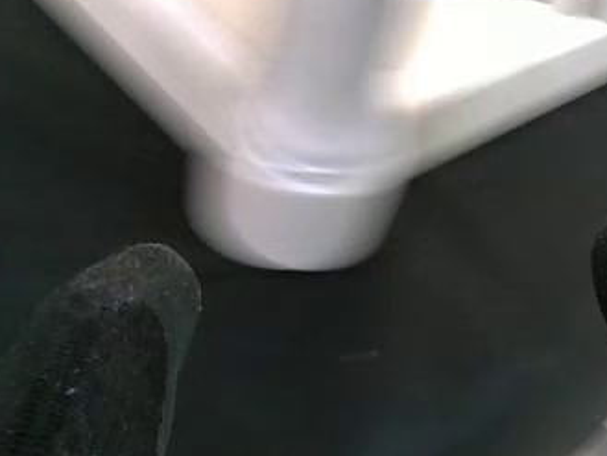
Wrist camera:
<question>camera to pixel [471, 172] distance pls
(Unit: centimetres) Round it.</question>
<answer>Roughly 28 cm from the viewpoint.</answer>
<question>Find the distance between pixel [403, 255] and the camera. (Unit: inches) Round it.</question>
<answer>Pixel [403, 255] sits about 10 in away.</answer>
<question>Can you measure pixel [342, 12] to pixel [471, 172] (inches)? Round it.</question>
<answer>That's roughly 5 in.</answer>
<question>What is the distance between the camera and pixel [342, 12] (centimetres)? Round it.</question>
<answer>17 cm or so.</answer>
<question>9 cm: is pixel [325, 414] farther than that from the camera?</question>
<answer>Yes</answer>
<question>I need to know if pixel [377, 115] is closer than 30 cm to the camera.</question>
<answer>Yes</answer>
